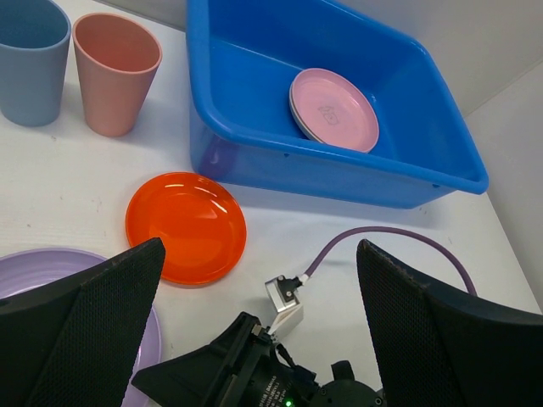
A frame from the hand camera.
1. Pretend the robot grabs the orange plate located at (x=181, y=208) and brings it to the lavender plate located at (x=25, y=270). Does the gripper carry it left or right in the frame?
Left
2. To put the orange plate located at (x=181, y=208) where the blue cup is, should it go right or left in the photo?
Left
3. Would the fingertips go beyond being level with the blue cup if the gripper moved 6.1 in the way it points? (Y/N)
N
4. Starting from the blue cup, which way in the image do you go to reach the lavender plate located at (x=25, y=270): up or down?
Down
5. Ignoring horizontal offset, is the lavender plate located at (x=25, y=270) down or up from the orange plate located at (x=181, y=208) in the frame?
Down
